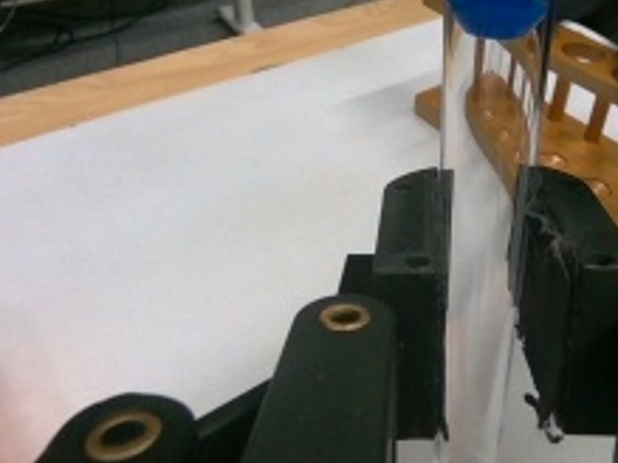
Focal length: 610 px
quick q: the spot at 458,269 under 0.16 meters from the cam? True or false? true
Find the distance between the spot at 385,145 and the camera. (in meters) about 0.380 meters
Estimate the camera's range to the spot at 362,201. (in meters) about 0.342 meters
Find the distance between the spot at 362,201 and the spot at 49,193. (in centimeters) about 16.9 centimeters
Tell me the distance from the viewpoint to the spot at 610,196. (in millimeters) about 314 millimeters
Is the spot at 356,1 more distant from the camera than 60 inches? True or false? true
